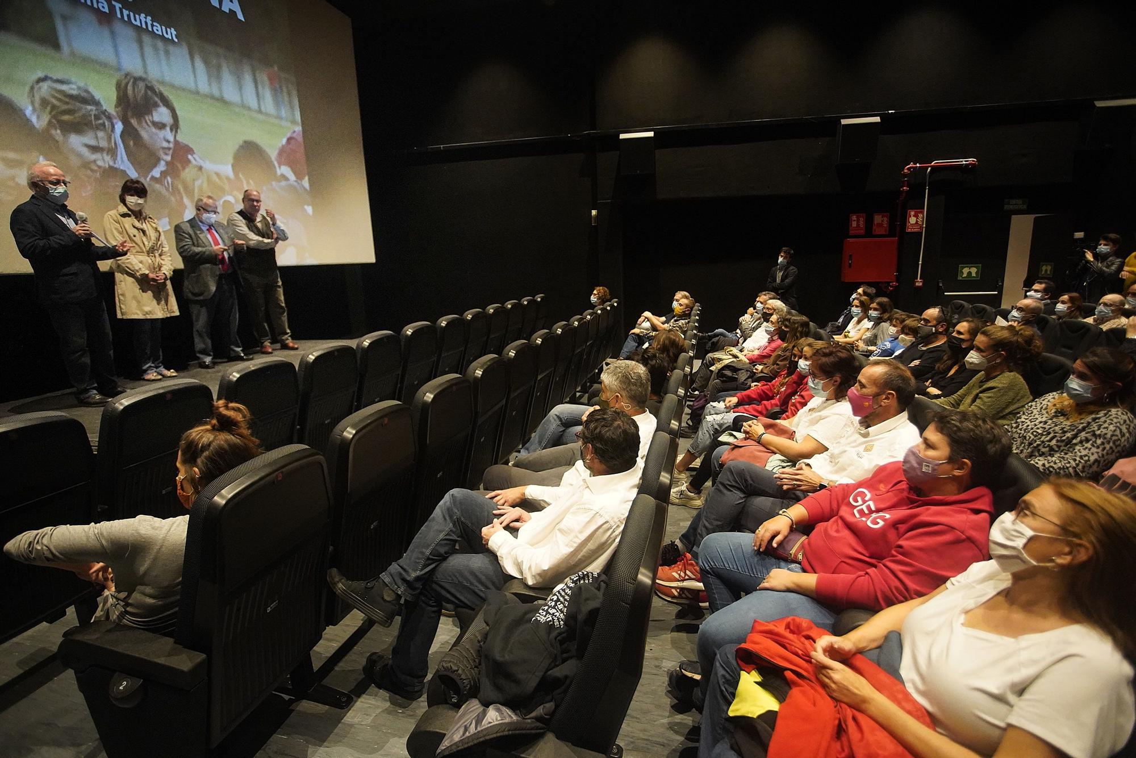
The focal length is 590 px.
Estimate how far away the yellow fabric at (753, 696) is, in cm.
126.1
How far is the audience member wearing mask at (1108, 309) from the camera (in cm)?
513.7
